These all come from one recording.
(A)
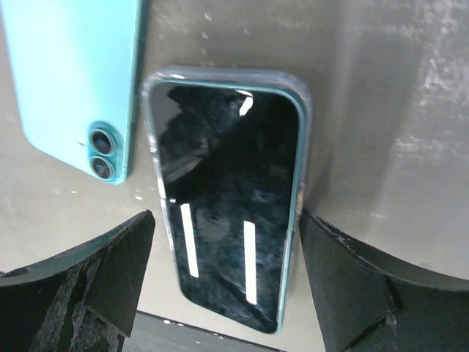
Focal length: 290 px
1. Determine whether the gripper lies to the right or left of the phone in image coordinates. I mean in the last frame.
right
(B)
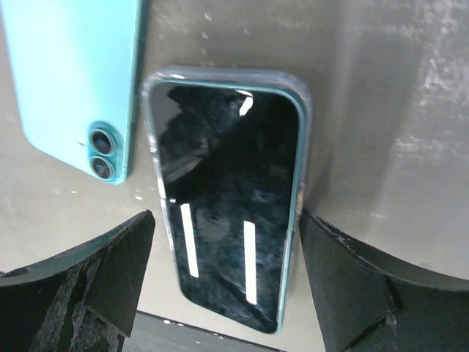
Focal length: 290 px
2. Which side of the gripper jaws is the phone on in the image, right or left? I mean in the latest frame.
left
